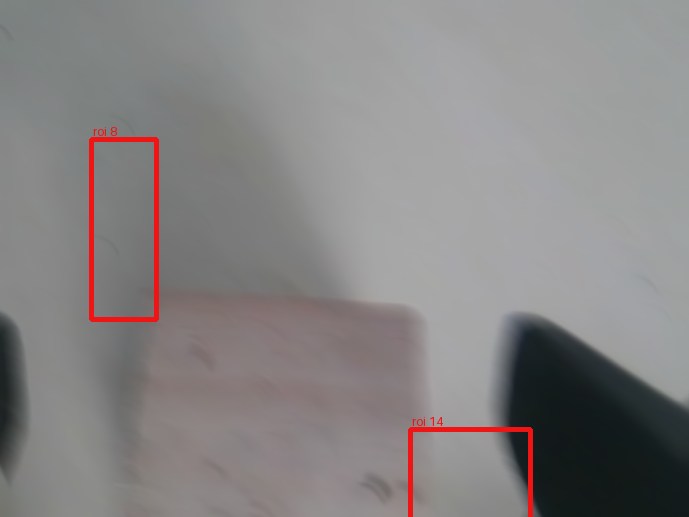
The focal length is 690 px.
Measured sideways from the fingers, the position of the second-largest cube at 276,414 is 0.4 centimeters to the right.
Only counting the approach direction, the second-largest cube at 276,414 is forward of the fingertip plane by 1.3 centimeters.
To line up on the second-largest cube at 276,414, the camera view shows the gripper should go down.
